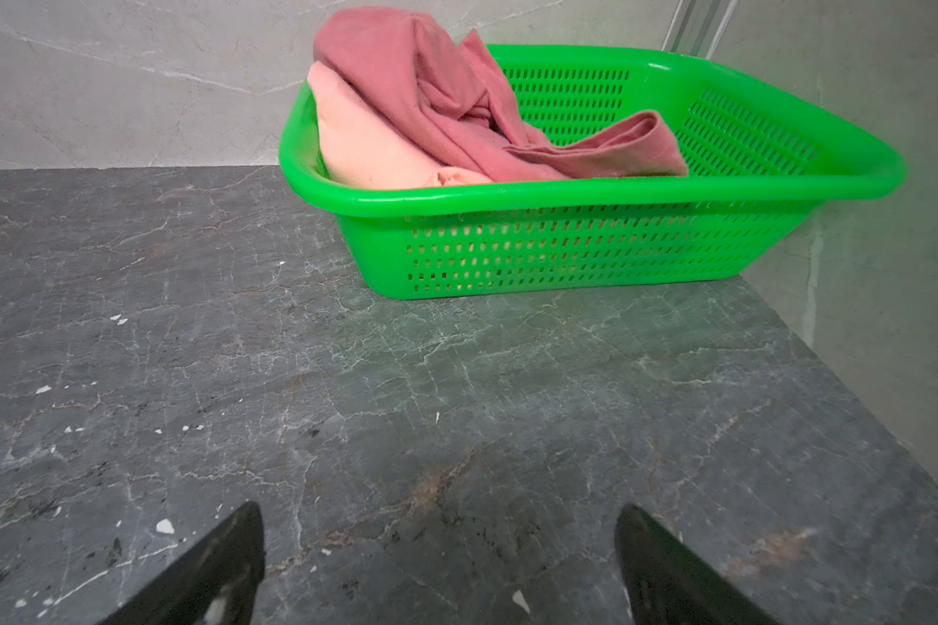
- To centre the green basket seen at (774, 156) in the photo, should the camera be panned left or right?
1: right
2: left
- 1: right
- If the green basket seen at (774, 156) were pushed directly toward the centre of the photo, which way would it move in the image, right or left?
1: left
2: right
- 1: left
